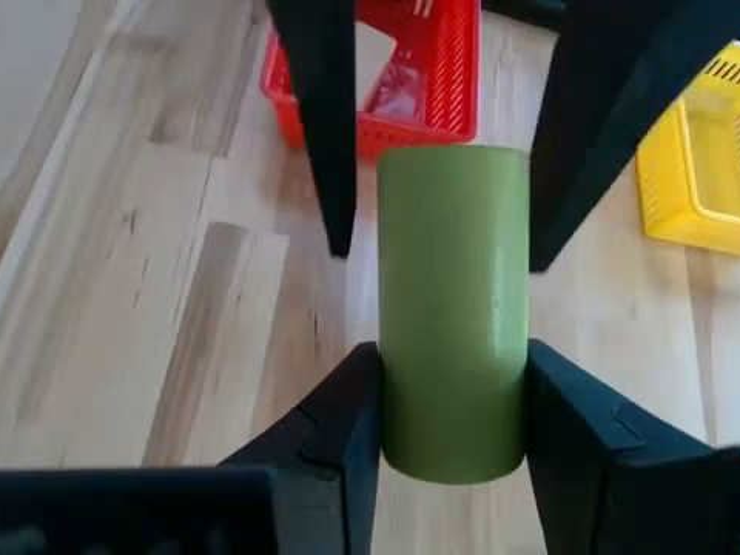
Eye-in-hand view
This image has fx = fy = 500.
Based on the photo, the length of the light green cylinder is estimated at 6.1 cm.
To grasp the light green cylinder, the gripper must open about 2.8 cm.
